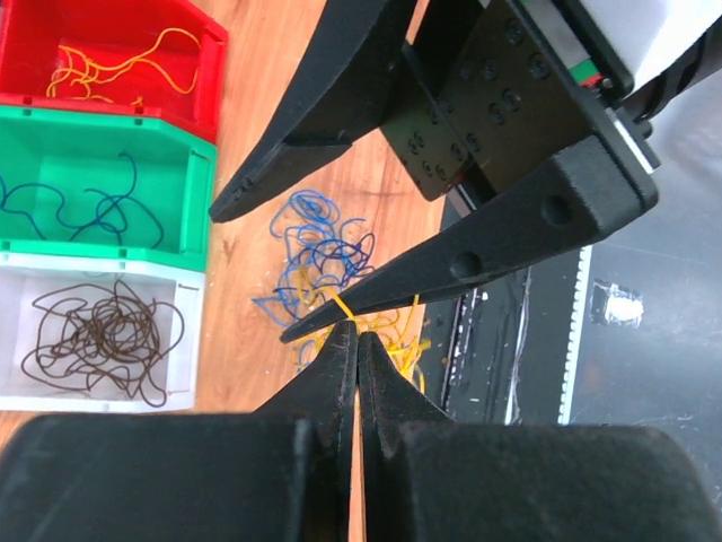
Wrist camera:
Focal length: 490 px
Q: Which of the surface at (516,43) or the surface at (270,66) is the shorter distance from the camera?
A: That's the surface at (516,43).
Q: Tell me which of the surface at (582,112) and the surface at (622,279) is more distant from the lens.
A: It would be the surface at (622,279).
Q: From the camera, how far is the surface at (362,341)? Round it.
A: Its depth is about 5 inches.
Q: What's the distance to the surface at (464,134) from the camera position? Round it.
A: 6 inches from the camera.
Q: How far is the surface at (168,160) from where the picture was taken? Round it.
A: Estimated at 18 inches.
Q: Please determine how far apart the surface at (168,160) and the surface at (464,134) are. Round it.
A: Close to 15 inches.
